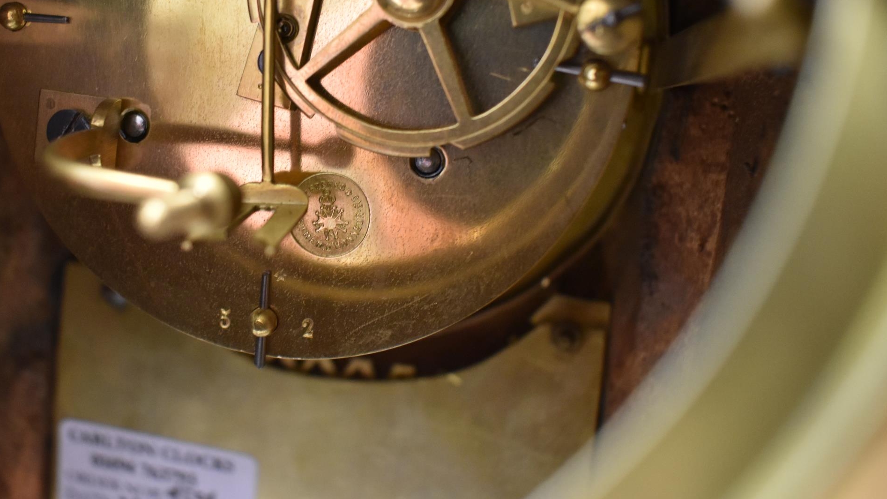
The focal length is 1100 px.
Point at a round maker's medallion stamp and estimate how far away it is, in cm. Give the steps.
Pixel: (332, 215)
Opposite edges: (328, 257), (337, 175)
Size in pixels = sqrt((337 - 328)^2 + (257 - 175)^2) = 82 px
Physical size ≈ 1.2 cm
Distance from the camera = focal length * physical size / size in pixels = 1100 * 1.2 / 82 = 16.1 cm
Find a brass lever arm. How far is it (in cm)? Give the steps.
Pixel: (146, 190)
Opposite edges: (52, 142), (228, 226)
Size in pixels = sqrt((228 - 52)^2 + (226 - 142)^2) = 195 px
Physical size ≈ 2.1 cm
Distance from the camera = focal length * physical size / size in pixels = 1100 * 2.1 / 195 = 11.8 cm
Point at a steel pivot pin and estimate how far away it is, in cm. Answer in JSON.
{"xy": [14, 16], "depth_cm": 15.5}
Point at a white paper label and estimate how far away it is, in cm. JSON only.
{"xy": [157, 489], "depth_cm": 19.1}
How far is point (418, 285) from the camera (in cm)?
15.2
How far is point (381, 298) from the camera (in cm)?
15.3
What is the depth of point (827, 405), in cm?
9.6
